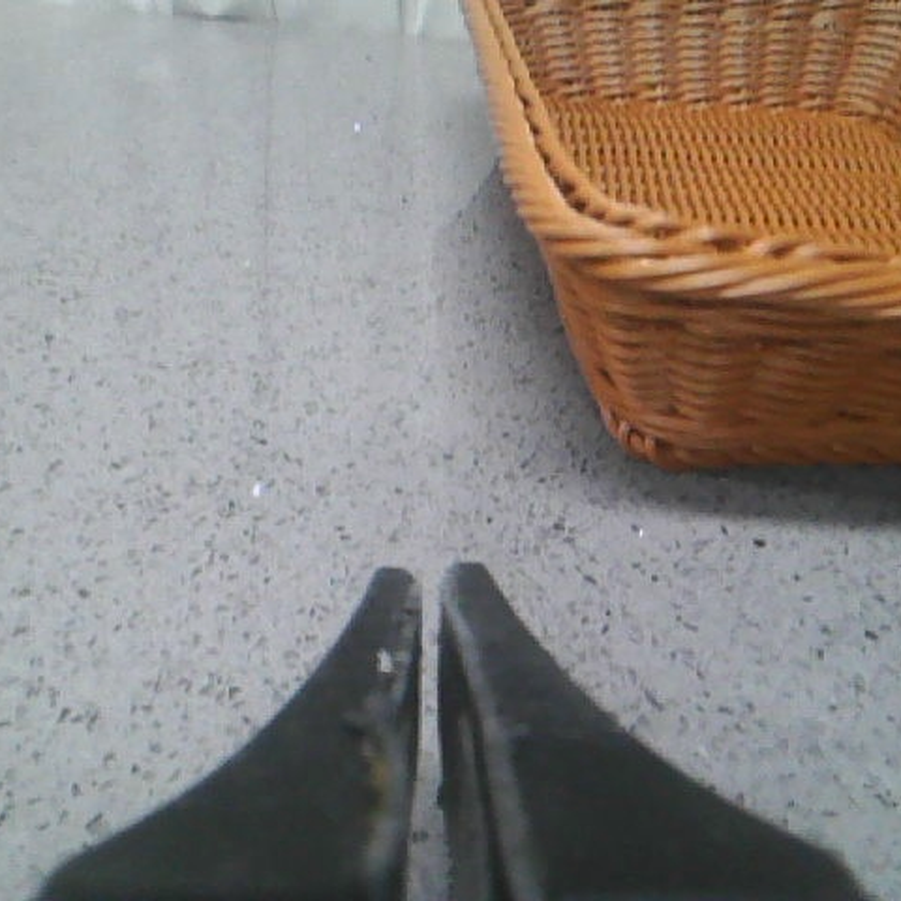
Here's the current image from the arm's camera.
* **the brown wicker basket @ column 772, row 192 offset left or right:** 14.0 centimetres to the right
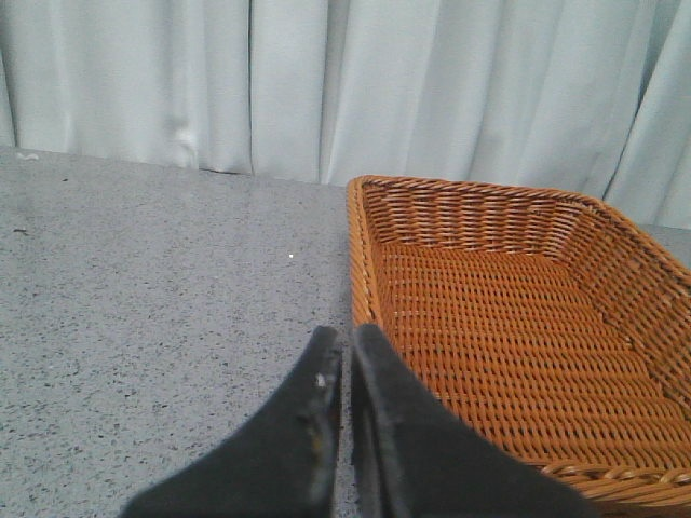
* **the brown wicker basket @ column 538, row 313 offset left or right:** 15.2 centimetres to the right
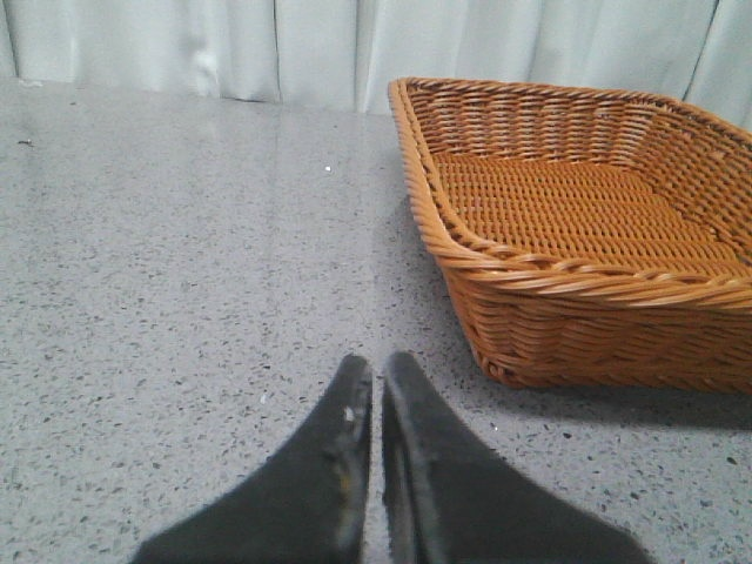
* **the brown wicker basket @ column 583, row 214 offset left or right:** 14.3 centimetres to the right
